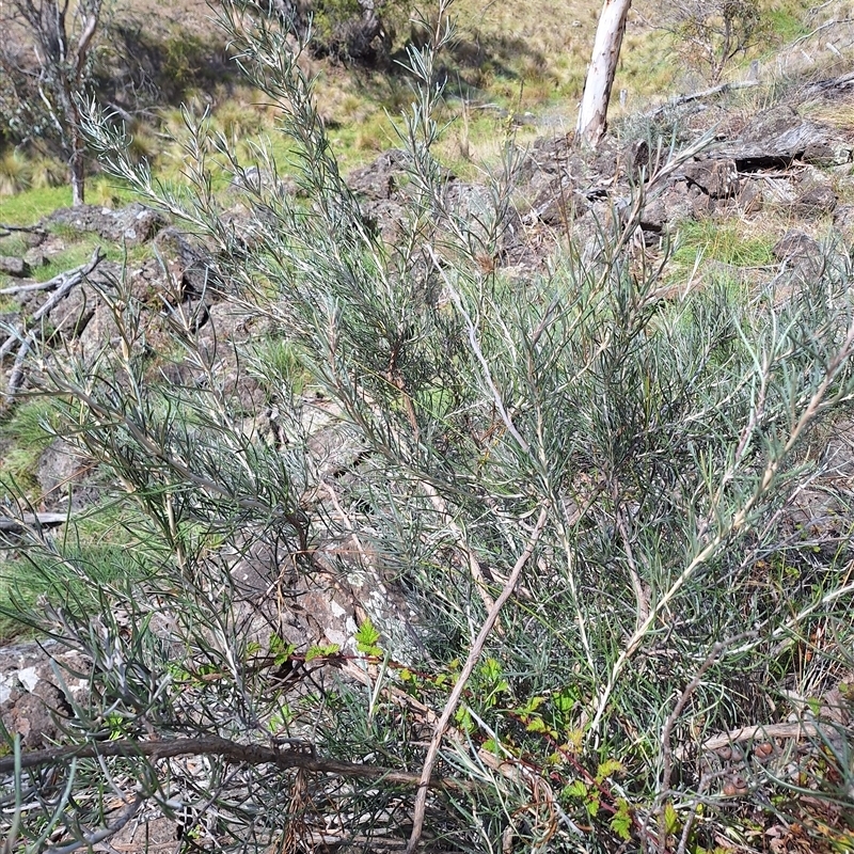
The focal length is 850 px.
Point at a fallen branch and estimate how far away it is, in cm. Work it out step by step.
Position in the image: (760, 736)
Edges: (675, 750), (833, 727)
Apparent span = √((833 - 675)² + (750 - 727)²) = 160 px
Real span ≈ 31.7 cm
Depth = focal length × real span / apparent span = 850 × 31.7 / 160 = 168.4 cm
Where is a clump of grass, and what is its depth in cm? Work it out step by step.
Position in the image: (721, 244)
Edges: (676, 240), (771, 250)
Apparent span = √((771 - 676)² + (250 - 240)²) = 96 px
Real span ≈ 42.2 cm
Depth = focal length × real span / apparent span = 850 × 42.2 / 96 = 373.6 cm
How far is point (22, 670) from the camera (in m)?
2.55
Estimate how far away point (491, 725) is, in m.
1.81
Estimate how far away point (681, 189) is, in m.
4.16
